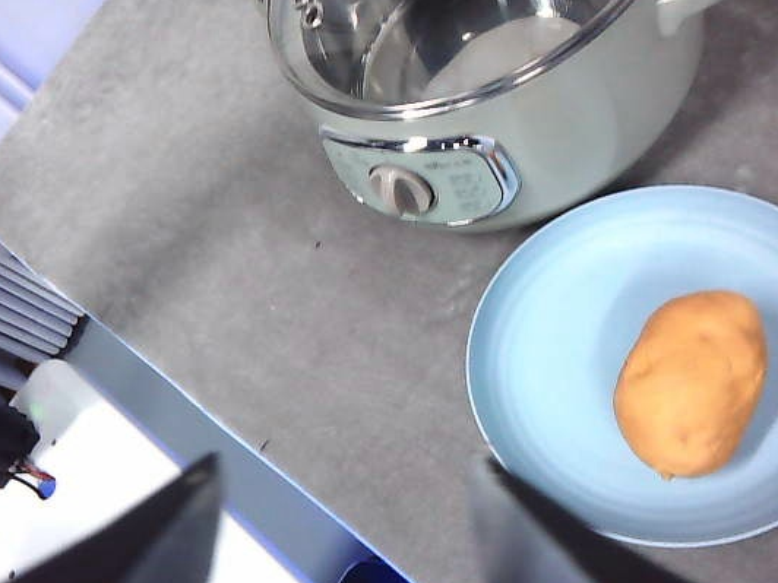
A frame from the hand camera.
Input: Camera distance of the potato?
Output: roughly 0.305m
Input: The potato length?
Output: roughly 0.093m
